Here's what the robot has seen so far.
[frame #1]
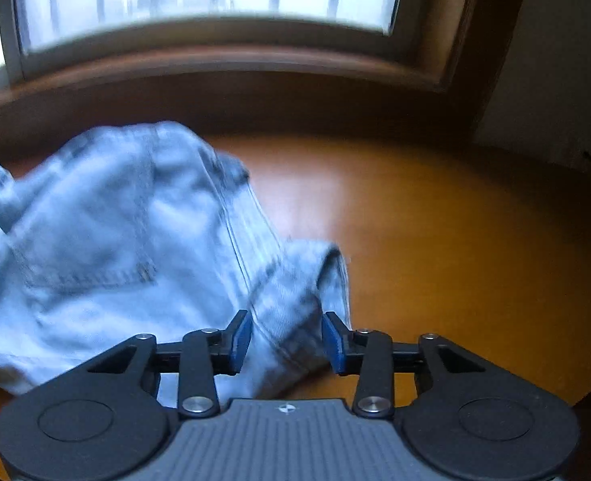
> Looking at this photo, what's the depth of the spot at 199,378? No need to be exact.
70 mm.
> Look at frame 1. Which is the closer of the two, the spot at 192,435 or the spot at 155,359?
The spot at 192,435.
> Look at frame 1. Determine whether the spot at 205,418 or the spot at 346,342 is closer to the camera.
The spot at 205,418.
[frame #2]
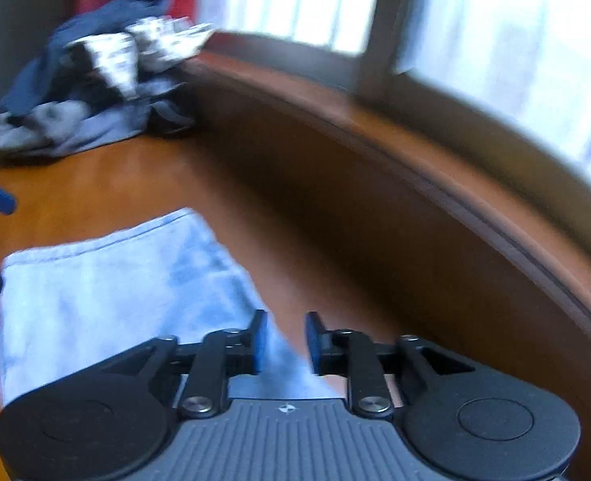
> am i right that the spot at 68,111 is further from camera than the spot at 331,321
Yes.
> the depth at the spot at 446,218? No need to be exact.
181 mm.
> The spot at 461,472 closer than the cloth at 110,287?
Yes.
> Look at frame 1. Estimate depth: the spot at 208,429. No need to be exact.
51 mm.
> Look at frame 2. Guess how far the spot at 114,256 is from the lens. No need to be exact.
197 mm.
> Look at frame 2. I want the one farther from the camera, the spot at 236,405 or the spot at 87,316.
The spot at 87,316.
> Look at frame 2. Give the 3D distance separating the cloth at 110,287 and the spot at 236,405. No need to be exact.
165 mm.
